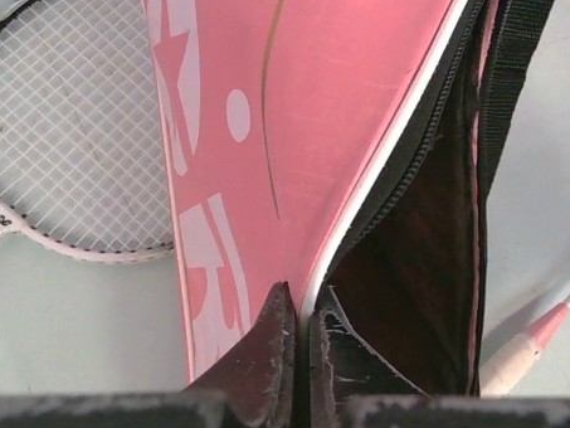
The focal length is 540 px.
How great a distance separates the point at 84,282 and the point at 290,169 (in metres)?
0.277

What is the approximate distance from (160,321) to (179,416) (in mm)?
360

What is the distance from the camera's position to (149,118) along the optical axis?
1.284 feet

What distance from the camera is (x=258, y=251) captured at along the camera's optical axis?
0.157 metres

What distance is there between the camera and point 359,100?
0.130 m

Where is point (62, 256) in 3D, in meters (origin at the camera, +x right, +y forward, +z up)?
(-0.150, 0.372, -0.029)

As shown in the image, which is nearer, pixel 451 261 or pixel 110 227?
pixel 451 261

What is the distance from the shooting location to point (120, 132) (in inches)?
15.21

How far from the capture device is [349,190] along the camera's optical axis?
0.406 ft

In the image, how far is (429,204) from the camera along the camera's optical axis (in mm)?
272

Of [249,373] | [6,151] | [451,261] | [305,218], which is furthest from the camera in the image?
[6,151]

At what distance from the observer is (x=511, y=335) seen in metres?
0.426

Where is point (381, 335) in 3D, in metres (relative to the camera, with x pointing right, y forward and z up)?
(0.054, 0.298, -0.068)

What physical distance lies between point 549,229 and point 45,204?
1.276 feet

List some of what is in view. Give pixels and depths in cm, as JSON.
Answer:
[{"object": "pink cover", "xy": [278, 91], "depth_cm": 14.8}, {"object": "white-framed racket", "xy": [59, 141], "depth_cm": 37.8}]

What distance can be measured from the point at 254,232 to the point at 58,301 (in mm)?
259

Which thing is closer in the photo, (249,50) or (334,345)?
(334,345)

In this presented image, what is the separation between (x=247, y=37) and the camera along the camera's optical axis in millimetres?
165
